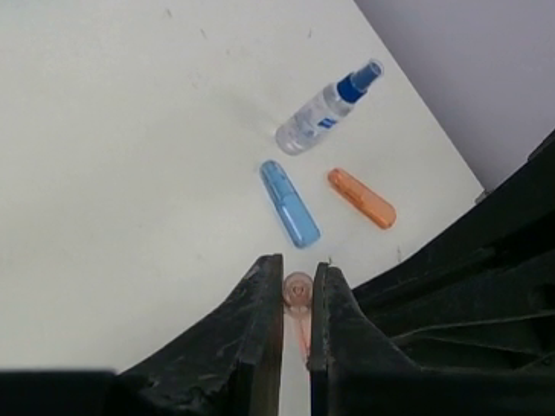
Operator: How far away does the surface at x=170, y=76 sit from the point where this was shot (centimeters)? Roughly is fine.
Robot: around 53 cm
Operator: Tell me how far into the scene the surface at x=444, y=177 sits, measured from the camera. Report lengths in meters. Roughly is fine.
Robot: around 0.72 m
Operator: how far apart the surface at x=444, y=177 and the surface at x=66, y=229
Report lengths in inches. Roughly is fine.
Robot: around 18 in
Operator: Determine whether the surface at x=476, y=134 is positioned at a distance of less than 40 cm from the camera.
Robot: no
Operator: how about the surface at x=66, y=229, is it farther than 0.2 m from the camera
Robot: yes
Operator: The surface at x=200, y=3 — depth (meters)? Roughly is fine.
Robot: around 0.59 m
